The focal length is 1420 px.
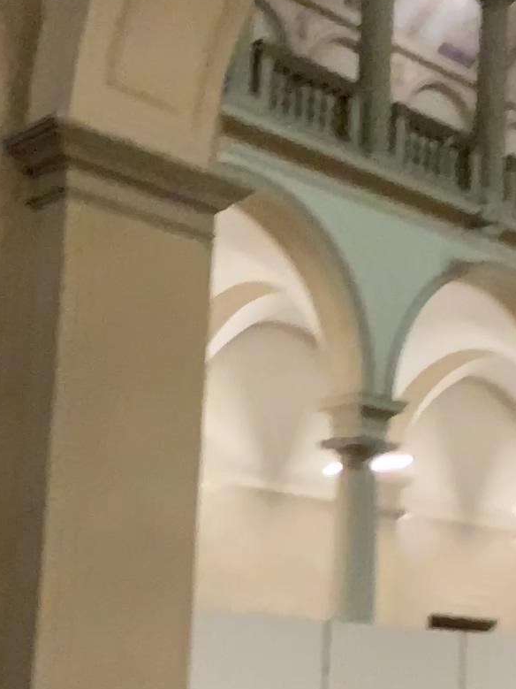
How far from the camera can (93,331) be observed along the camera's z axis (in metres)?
4.27

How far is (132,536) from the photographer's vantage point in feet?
13.8

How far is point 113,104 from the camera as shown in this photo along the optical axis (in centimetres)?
438

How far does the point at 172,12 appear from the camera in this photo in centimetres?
447

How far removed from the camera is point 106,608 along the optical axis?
4.14 m

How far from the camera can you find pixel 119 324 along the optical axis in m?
4.32

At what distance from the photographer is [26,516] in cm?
410
